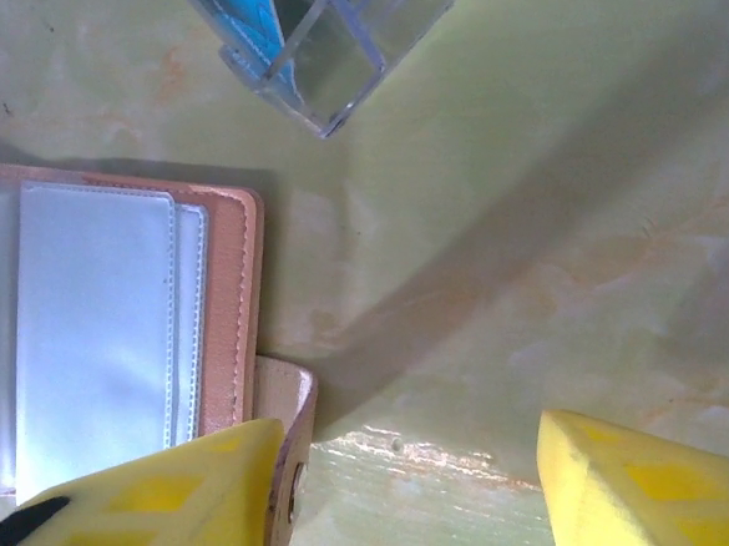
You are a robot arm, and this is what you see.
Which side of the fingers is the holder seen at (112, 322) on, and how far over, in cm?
8.1 cm to the left
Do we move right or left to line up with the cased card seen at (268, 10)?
Left
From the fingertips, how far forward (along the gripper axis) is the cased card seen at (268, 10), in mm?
Roughly 23 mm
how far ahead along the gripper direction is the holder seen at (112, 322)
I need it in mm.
Roughly 42 mm
